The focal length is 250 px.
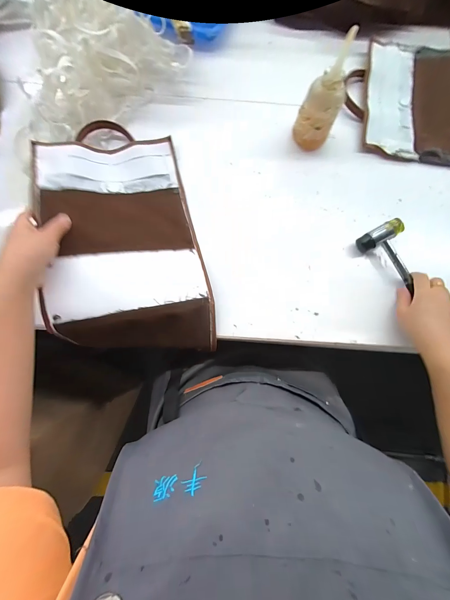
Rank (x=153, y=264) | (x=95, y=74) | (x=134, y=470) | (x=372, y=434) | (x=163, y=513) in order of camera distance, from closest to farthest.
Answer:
(x=163, y=513) → (x=134, y=470) → (x=153, y=264) → (x=95, y=74) → (x=372, y=434)

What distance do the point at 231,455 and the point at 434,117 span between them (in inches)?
26.62

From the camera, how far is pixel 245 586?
0.408 feet

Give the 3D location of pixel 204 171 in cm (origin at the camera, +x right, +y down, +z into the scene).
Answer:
(-3.7, -23.4, 45.9)

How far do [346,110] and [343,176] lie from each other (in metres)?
0.12

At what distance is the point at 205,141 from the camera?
469mm

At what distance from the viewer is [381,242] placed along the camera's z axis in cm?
42.4

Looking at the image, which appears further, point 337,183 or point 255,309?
point 337,183

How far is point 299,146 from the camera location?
46.3 cm

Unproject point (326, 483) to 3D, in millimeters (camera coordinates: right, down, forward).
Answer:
(71, 128, 177)

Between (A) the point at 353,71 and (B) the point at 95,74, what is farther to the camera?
(A) the point at 353,71

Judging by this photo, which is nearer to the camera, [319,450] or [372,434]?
[319,450]

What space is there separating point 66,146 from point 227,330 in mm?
401

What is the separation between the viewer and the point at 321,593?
122 mm

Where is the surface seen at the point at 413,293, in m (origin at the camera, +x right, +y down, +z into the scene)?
(0.290, -0.010, 0.390)

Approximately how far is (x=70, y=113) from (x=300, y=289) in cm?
50.9

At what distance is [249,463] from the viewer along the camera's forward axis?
0.624 ft

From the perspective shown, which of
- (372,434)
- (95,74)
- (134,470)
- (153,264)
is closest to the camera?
(134,470)

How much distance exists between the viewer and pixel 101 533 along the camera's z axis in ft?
0.49

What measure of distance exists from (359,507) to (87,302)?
357mm

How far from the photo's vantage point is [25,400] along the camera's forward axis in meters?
0.27

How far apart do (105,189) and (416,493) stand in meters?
0.53

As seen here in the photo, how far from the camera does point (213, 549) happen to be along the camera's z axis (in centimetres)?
14.3
